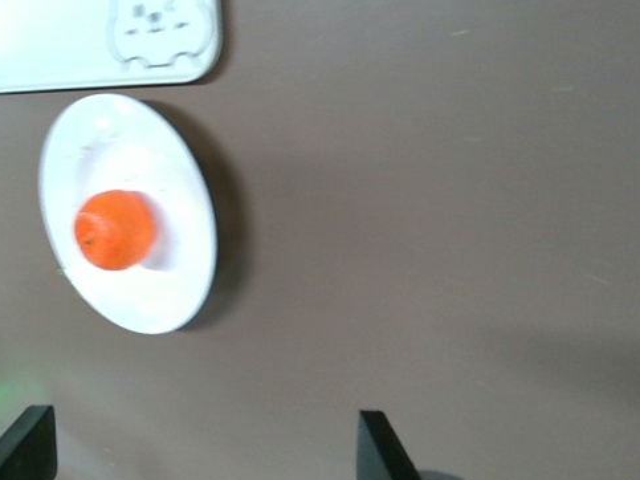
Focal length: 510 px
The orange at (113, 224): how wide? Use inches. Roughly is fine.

3 inches.

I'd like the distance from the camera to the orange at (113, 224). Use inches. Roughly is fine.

18 inches.

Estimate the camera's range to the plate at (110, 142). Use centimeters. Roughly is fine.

49 centimeters.

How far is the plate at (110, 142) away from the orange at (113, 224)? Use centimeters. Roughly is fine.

9 centimeters.

